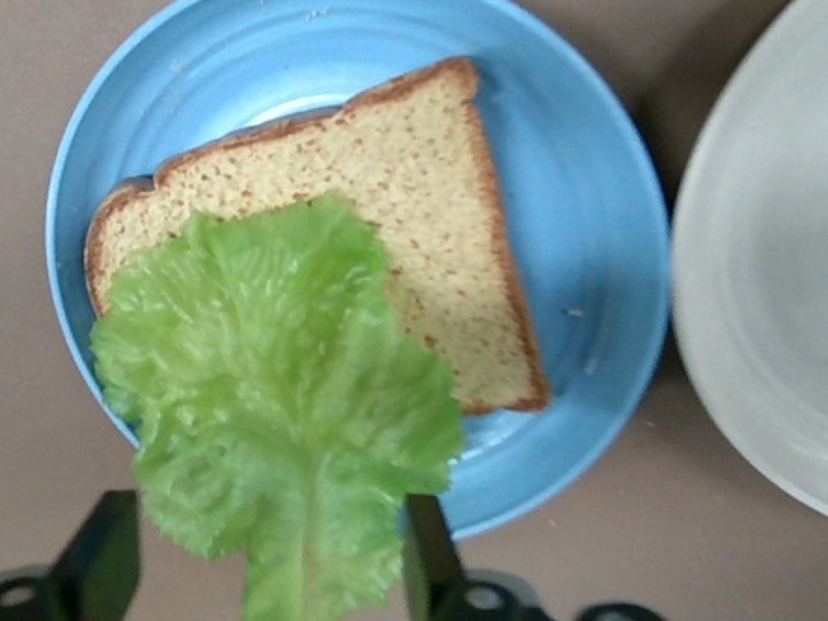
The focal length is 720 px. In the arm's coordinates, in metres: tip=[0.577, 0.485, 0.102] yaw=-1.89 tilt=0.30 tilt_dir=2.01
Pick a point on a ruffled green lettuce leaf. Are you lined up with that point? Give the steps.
Ruffled green lettuce leaf: pixel (282, 414)
Going straight down, the gripper lands at: (332, 394)
Gap right in the image ≈ -0.016 m
Gap up in the image ≈ -0.011 m
Image right, in the arm's axes = (cos(yaw), sin(yaw)) = (cos(-1.89), sin(-1.89)) = (-0.314, -0.949)
Image up, in the arm's axes = (-sin(yaw), cos(yaw)) = (0.949, -0.314)
Move = gap right × image right + gap up × image up = -0.016 × (-0.314, -0.949) + (-0.011) × (0.949, -0.314) = (-0.005, 0.019) m
New position = tip + move = (0.577, 0.485) + (-0.005, 0.019) = (0.572, 0.504) m
Length of the move = √((-0.005)² + 0.019²) = 0.01965 m
Lined up (within 0.02 m)? 0.01965 < 0.02, so yes
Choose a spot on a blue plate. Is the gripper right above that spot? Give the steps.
Blue plate: pixel (597, 191)
Going straight down, the gripper lands at: (332, 394)
Gap right in the image ≈ 0.077 m
Gap up in the image ≈ 0.061 m
Image right, in the arm's axes = (cos(yaw), sin(yaw)) = (cos(-1.89), sin(-1.89)) = (-0.314, -0.949)
Image up, in the arm's axes = (-sin(yaw), cos(yaw)) = (0.949, -0.314)
Move = gap right × image right + gap up × image up = 0.077 × (-0.314, -0.949) + 0.061 × (0.949, -0.314) = (0.034, -0.092) m
New position = tip + move = (0.577, 0.485) + (0.034, -0.092) = (0.611, 0.393) m
Length of the move = √(0.034² + (-0.092)²) = 0.098 m
Lined up (within 0.02 m)? 0.098 ≥ 0.02, so no
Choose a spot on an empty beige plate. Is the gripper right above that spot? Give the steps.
Empty beige plate: pixel (821, 303)
Going straight down, the gripper lands at: (332, 394)
Gap right in the image ≈ 0.147 m
Gap up in the image ≈ 0.027 m
Image right, in the arm's axes = (cos(yaw), sin(yaw)) = (cos(-1.89), sin(-1.89)) = (-0.314, -0.949)
Image up, in the arm's axes = (-sin(yaw), cos(yaw)) = (0.949, -0.314)
Move = gap right × image right + gap up × image up = 0.147 × (-0.314, -0.949) + 0.027 × (0.949, -0.314) = (-0.021, -0.148) m
New position = tip + move = (0.577, 0.485) + (-0.021, -0.148) = (0.556, 0.337) m
Length of the move = √((-0.021)² + (-0.148)²) = 0.149 m
Lined up (within 0.02 m)? 0.149 ≥ 0.02, so no
